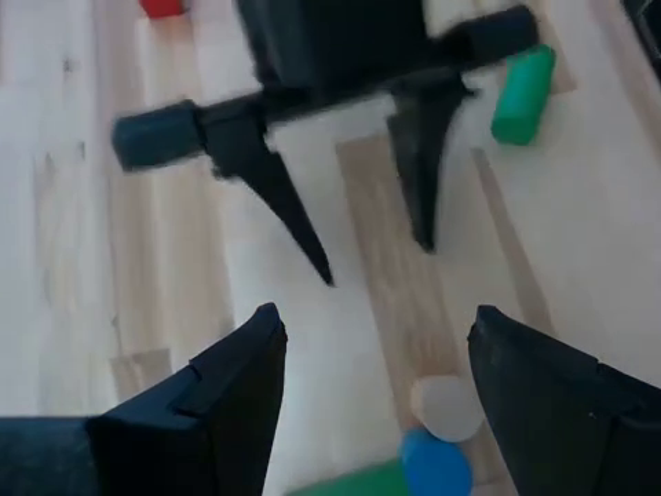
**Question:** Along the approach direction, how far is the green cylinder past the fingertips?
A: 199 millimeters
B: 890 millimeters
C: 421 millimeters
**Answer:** A

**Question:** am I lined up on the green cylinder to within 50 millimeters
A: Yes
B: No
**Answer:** B

